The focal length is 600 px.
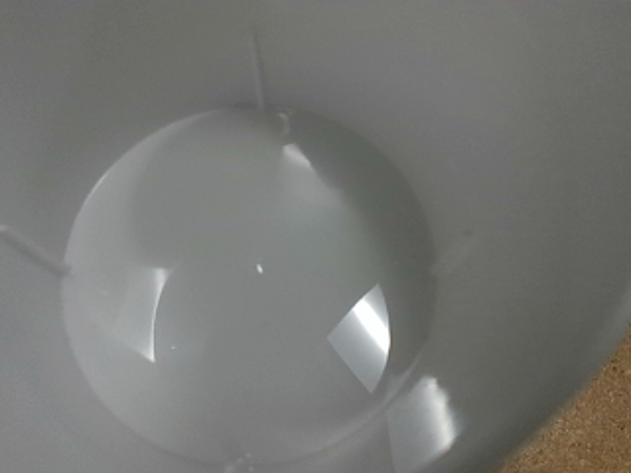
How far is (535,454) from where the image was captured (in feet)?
0.973

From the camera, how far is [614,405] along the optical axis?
0.302 m

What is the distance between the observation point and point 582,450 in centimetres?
29.6
